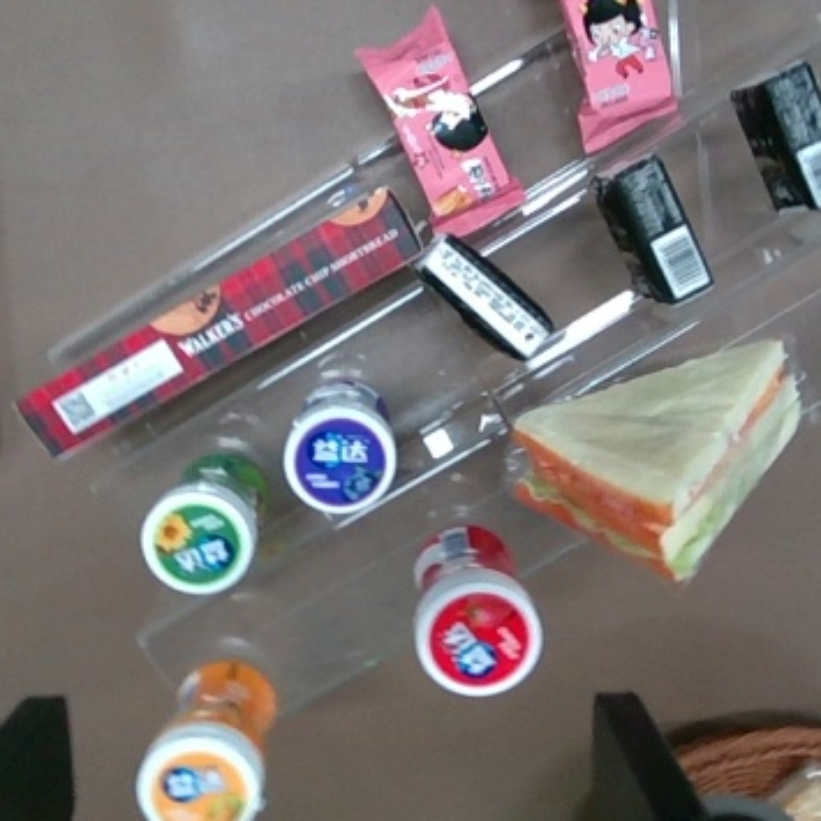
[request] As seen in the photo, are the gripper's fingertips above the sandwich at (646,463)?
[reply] Nope
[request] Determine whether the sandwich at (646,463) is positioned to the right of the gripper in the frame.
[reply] Yep
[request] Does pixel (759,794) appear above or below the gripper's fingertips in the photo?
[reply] Below
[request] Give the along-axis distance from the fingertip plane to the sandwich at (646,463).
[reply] ~8.6 inches
